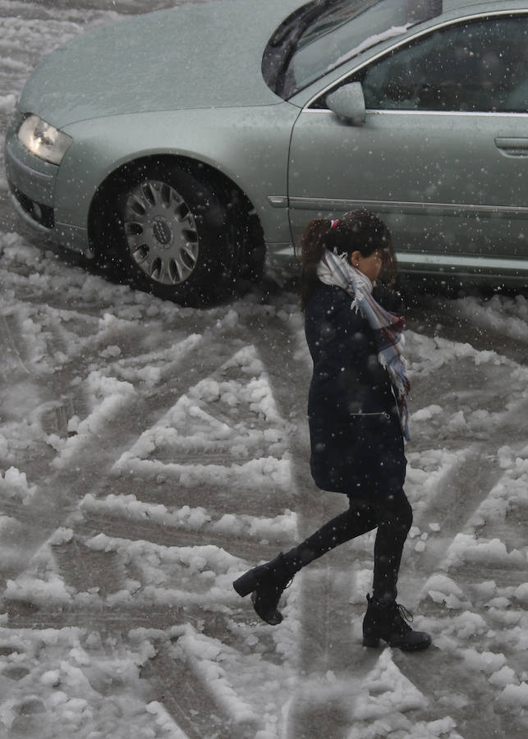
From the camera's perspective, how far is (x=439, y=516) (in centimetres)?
886

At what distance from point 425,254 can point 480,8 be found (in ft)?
4.15

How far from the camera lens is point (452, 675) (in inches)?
291

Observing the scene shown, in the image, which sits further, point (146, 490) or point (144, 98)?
point (144, 98)

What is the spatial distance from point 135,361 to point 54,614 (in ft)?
10.1

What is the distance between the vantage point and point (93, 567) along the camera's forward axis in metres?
8.38

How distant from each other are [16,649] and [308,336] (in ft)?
5.64

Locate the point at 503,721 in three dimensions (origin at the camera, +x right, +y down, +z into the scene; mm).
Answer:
(770, 1129, 7008)

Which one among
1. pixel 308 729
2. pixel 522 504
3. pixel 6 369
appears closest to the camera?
pixel 308 729

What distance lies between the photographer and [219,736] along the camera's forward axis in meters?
6.94

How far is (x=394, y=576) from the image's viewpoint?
7215mm

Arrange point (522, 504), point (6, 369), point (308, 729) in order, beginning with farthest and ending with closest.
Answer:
1. point (6, 369)
2. point (522, 504)
3. point (308, 729)

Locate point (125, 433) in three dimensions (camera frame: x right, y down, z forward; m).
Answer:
(-0.63, 0.29, 9.87)

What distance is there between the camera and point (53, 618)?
7.88 metres

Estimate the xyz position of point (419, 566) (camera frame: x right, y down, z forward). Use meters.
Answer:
(0.59, 0.75, 8.37)

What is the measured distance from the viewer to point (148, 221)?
1142 centimetres

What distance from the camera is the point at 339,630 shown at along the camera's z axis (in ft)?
25.6

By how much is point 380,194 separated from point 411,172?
22 cm

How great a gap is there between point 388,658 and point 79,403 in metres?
3.17

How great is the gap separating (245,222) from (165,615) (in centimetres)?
382

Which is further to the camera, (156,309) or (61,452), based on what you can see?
(156,309)

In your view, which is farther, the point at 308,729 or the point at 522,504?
the point at 522,504

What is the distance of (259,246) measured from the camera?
11.6 metres
